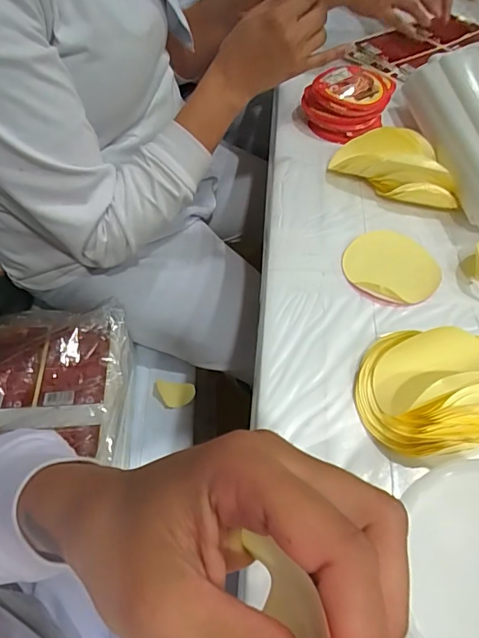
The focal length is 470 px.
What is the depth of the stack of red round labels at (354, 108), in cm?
62.8
